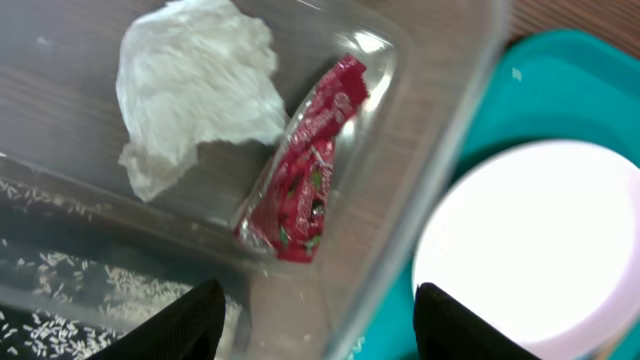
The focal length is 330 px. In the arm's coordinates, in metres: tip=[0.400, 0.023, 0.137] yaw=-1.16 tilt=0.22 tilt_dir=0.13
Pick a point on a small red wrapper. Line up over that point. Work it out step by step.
Small red wrapper: pixel (278, 221)
Where the gripper would land: (307, 187)
Offset right in the picture ≈ -0.019 m
Offset up in the picture ≈ -0.021 m
Picture right, in the arm's axes = (cos(yaw), sin(yaw)) = (cos(-1.16), sin(-1.16)) = (0.399, -0.917)
Picture up, in the arm's axes = (-sin(yaw), cos(yaw)) = (0.917, 0.399)
Move = offset right × picture right + offset up × picture up = -0.019 × (0.399, -0.917) + (-0.021) × (0.917, 0.399) = (-0.027, 0.009) m
New position = tip + move = (0.400, 0.023) + (-0.027, 0.009) = (0.373, 0.032) m
Distance to move = √((-0.027)² + 0.009²) = 0.028 m
Lined up before the move (within 0.02 m)? 0.028 ≥ 0.02, so no
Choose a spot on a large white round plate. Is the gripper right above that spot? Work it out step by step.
Large white round plate: pixel (527, 251)
Where the gripper would land: (307, 187)
Offset right in the picture ≈ 0.172 m
Offset up in the picture ≈ -0.056 m
Picture right, in the arm's axes = (cos(yaw), sin(yaw)) = (cos(-1.16), sin(-1.16)) = (0.399, -0.917)
Picture up, in the arm's axes = (-sin(yaw), cos(yaw)) = (0.917, 0.399)
Move = offset right × picture right + offset up × picture up = 0.172 × (0.399, -0.917) + (-0.056) × (0.917, 0.399) = (0.017, -0.180) m
New position = tip + move = (0.400, 0.023) + (0.017, -0.180) = (0.417, -0.157) m
Distance to move = √(0.017² + (-0.180)²) = 0.181 m
Lined up (within 0.02 m)? 0.181 ≥ 0.02, so no
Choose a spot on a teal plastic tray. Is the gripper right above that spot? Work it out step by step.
Teal plastic tray: pixel (563, 95)
Where the gripper would land: (307, 187)
Offset right in the picture ≈ 0.179 m
Offset up in the picture ≈ 0.062 m
Picture right, in the arm's axes = (cos(yaw), sin(yaw)) = (cos(-1.16), sin(-1.16)) = (0.399, -0.917)
Picture up, in the arm's axes = (-sin(yaw), cos(yaw)) = (0.917, 0.399)
Move = offset right × picture right + offset up × picture up = 0.179 × (0.399, -0.917) + 0.062 × (0.917, 0.399) = (0.128, -0.139) m
New position = tip + move = (0.400, 0.023) + (0.128, -0.139) = (0.528, -0.116) m
Distance to move = √(0.128² + (-0.139)²) = 0.189 m
Lined up (within 0.02 m)? 0.189 ≥ 0.02, so no
